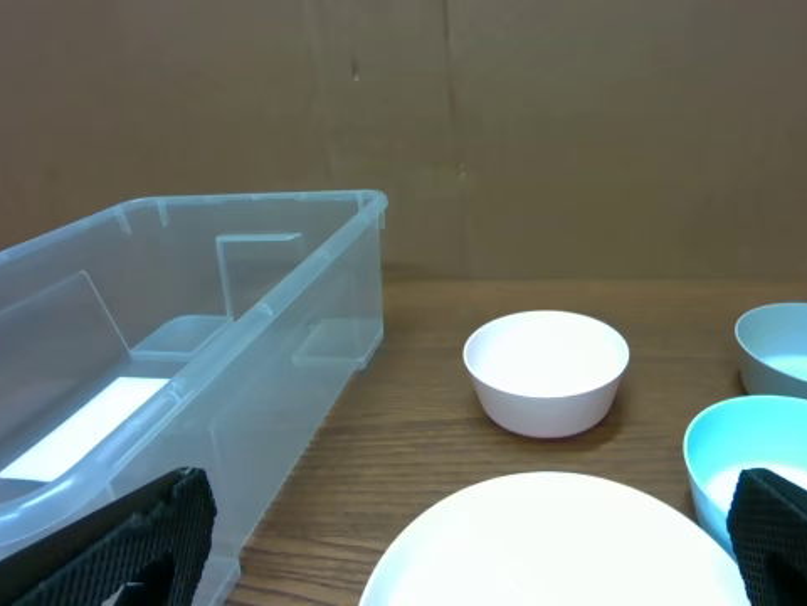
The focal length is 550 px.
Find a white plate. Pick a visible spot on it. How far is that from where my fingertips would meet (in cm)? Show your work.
Where the fingertips would meet: pixel (463, 501), depth ≈ 9.5 cm
White plate: pixel (545, 537), depth ≈ 29.6 cm
Ahead = object depth − fingertip depth = 29.6 − 9.5 = 20.1 cm
Right of the fingertips ≈ 4.5 cm
Down from the fingertips ≈ 9.4 cm
Total distance = √(ahead² + right² + down²) = √(20.1² + 4.5² + 9.4²) = 22.6 cm
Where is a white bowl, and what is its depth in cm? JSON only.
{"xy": [545, 359], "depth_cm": 44.5}
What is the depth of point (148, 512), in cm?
7.7
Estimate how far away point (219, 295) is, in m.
0.566
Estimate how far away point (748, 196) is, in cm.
55.2
